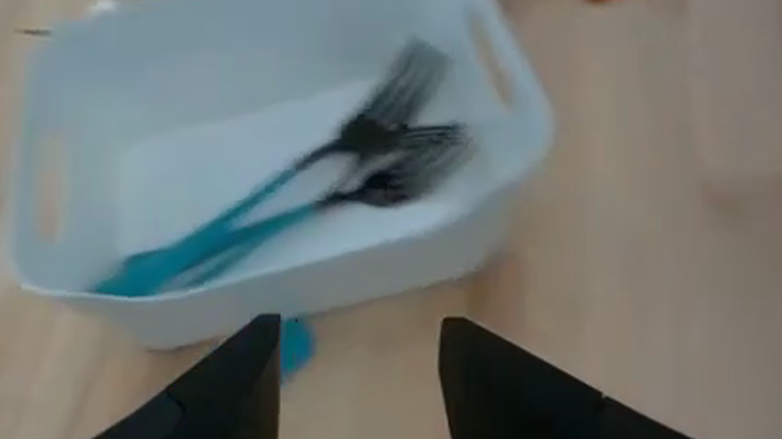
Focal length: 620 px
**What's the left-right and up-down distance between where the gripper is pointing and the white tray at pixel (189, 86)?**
7.5 centimeters left, 2.3 centimeters up

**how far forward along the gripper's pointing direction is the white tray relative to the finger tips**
22.7 centimeters

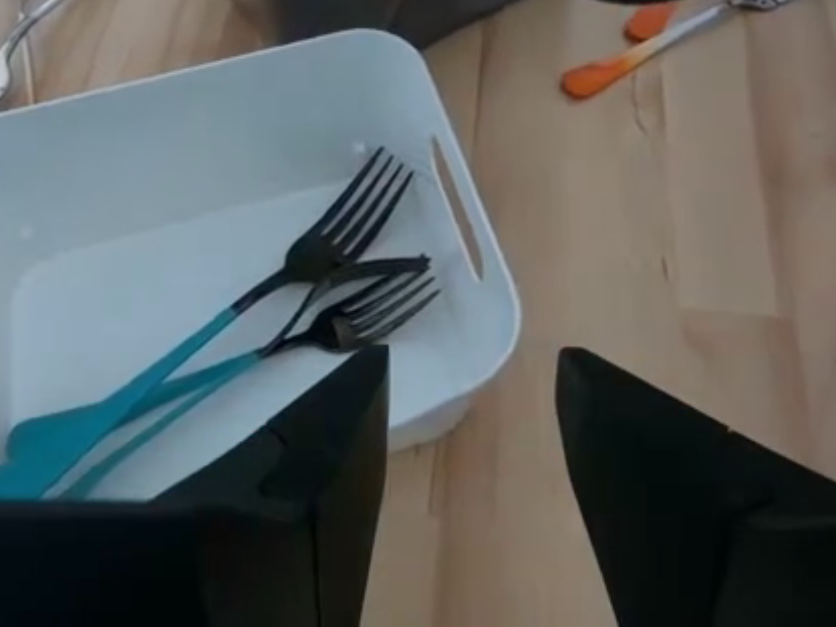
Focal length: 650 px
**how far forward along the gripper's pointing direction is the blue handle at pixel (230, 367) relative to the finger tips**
13.0 centimeters

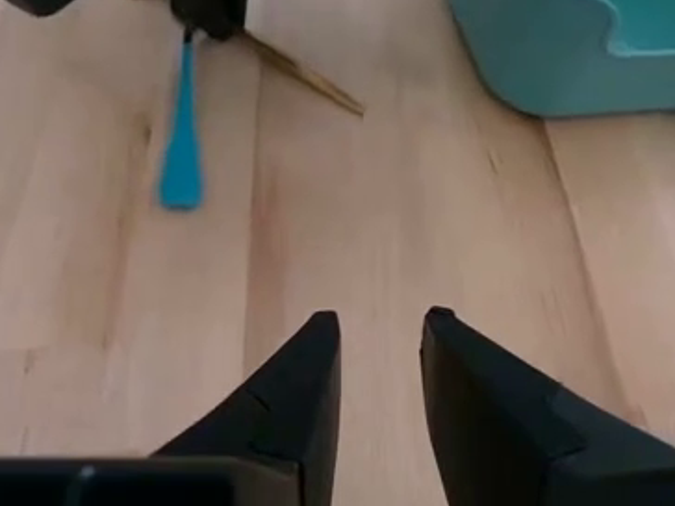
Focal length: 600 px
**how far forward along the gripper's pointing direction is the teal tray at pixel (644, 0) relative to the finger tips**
27.8 centimeters

